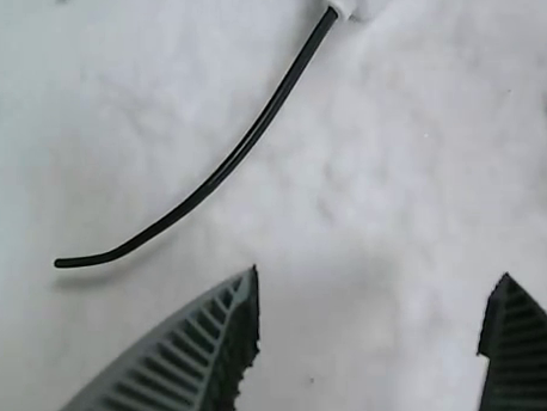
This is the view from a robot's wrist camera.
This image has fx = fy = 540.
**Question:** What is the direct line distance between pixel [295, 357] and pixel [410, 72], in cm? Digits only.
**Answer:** 8.9

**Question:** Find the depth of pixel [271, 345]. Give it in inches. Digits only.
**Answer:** 6.0

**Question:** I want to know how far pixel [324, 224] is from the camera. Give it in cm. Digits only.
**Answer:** 15.6

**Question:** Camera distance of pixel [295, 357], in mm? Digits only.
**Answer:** 150

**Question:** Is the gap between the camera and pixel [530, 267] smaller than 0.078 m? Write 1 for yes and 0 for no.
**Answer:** 0

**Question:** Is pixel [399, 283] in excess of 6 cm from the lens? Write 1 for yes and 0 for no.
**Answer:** 1

